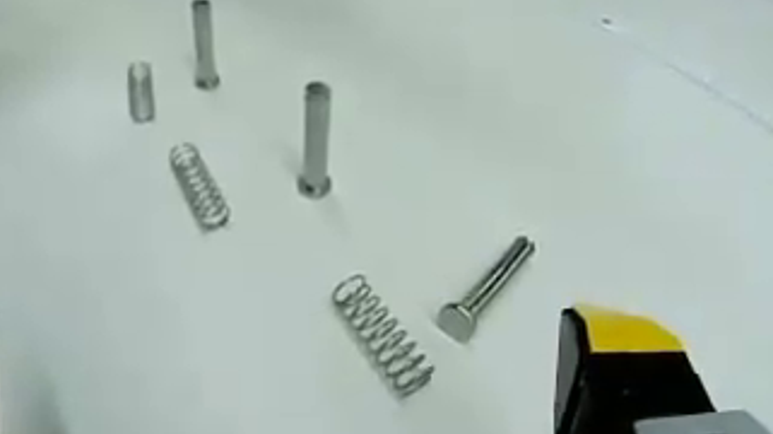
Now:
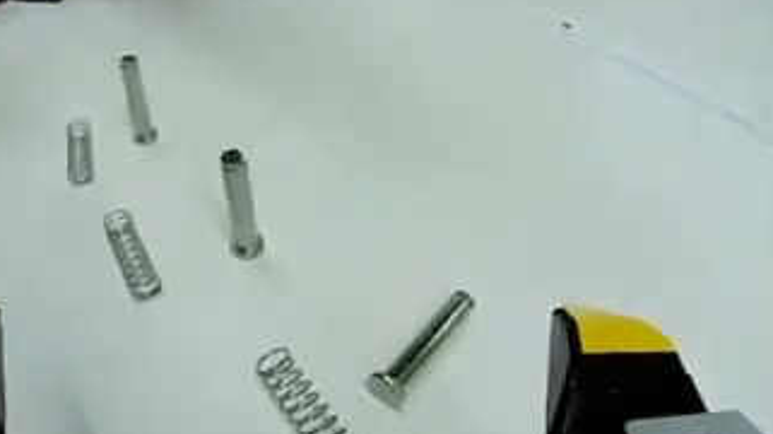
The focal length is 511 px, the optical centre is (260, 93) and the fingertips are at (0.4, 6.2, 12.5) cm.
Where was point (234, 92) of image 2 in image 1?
[293, 52]
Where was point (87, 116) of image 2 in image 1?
[148, 61]
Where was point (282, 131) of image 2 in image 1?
[344, 86]
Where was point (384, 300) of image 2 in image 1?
[448, 242]
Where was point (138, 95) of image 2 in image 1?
[206, 39]
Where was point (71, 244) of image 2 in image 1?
[132, 178]
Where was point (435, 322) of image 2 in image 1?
[502, 261]
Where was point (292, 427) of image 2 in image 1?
[369, 357]
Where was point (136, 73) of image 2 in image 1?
[207, 17]
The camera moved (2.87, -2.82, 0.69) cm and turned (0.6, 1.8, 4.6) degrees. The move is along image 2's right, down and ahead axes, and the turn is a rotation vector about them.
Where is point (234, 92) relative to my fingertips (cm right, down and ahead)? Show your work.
Same point in image 1: (293, 52)
Lens distortion: small
Corrected for the turn = (293, 52) rotated by (-0.6, -1.8, -4.6) degrees = (274, 56)
Parallax in x = 274 - 234 = 40 px
Pixels from centre = 274 - 260 = 14 px
Depth = (focal length · move right - pixels from centre · move ahead) / parallax = (511 · 2.87 - 14 · 0.69) / 40 = (1466.57 - 9.66) / 40 = 1456.91 / 40 = 36.4 cm
Right of the camera = (x - centre x) · depth / focal length = (234 - 260) · 36.4 / 511 = -1.9 cm
Down from the camera = (y - centre y) · depth / focal length = (92 - 93) · 36.4 / 511 = -0.1 cm
Offset = (right, down, depth) - fingertips = (-1.9, -0.1, 36.4) - (0.4, 6.2, 12.5) = (-2.3, -6.3, 23.9) cm
Is that point where the fingertips would close? no
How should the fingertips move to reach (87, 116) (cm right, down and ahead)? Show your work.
Same point in image 1: (148, 61)
Lens distortion: too large to triangulate
Depth by eye ≈ 35.6 cm
Right of the camera ≈ -12.6 cm
Down from the camera ≈ 1.7 cm
Offset = (right, down, depth) - fingertips = (-12.6, 1.7, 35.6) - (0.4, 6.2, 12.5) = (-13.0, -4.5, 23.1) cm
Is that point where the fingertips would close? no
